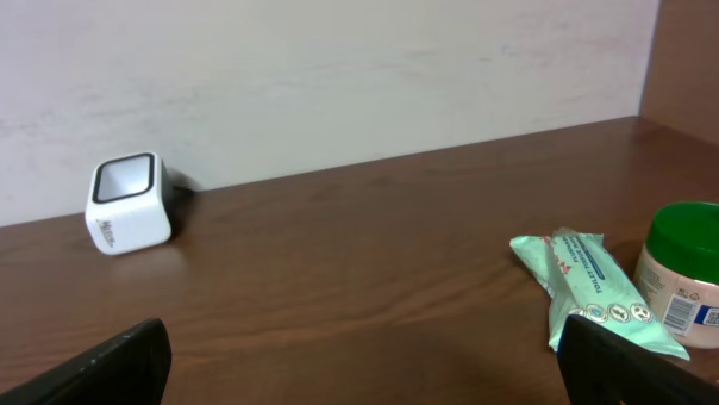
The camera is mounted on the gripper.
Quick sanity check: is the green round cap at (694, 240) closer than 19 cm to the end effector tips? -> No
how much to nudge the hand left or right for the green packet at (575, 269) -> 16.5 cm right
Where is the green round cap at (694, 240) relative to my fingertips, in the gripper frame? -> 21.7 cm right, then 4.8 cm down, then 14.9 cm forward
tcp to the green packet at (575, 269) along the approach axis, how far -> 18.1 cm
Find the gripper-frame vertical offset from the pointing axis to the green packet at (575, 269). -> 9.2 cm down
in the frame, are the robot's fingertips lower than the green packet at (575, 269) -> Yes
